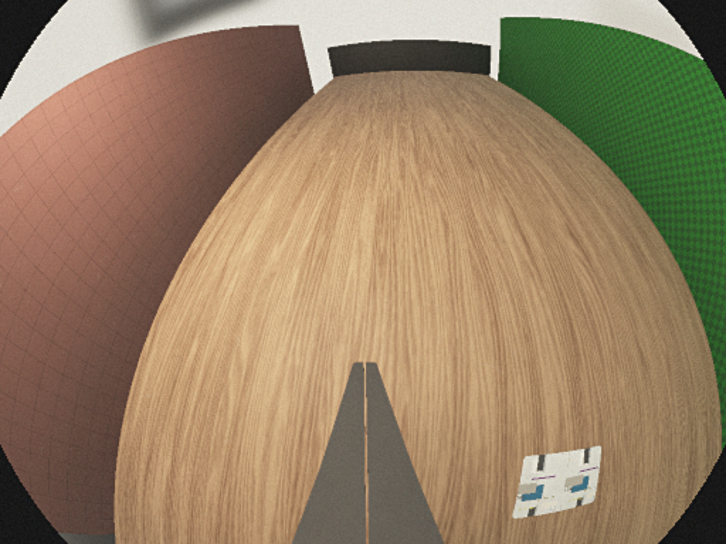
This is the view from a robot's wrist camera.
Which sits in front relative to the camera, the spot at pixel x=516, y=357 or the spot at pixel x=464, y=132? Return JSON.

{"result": "spot at pixel x=516, y=357"}

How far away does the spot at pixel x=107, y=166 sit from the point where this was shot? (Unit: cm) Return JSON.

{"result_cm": 22.7}

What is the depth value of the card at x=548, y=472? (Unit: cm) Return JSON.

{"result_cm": 11.0}

